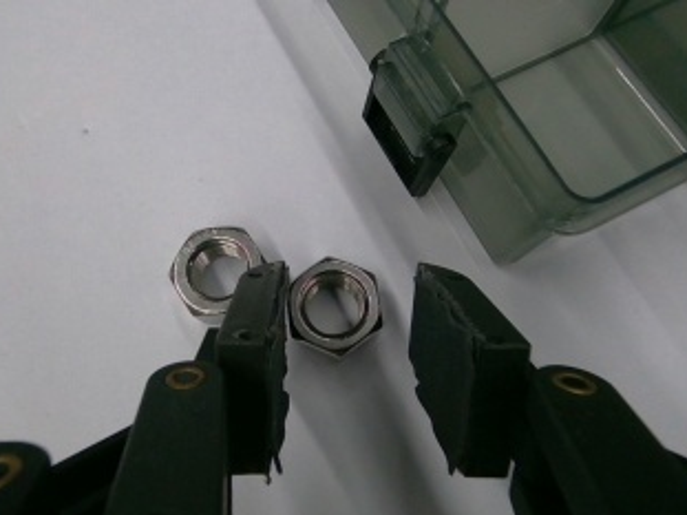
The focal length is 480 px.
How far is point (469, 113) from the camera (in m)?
0.092
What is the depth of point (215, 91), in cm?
13.7
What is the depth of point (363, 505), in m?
0.106
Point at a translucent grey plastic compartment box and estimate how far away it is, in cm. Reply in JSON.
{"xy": [562, 104], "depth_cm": 12.9}
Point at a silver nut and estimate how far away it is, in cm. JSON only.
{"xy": [332, 275], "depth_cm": 11.2}
